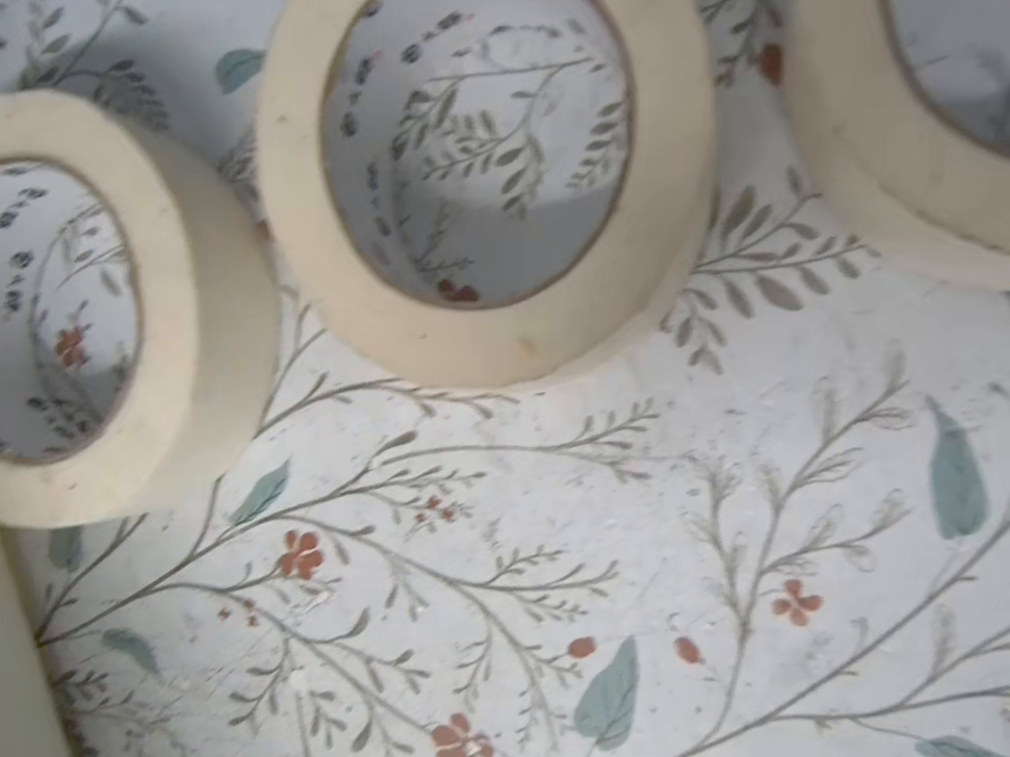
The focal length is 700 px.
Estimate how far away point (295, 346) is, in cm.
22.5
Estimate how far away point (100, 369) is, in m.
0.240
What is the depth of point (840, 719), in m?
0.195
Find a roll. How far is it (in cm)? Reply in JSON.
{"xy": [487, 78], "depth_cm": 20.7}
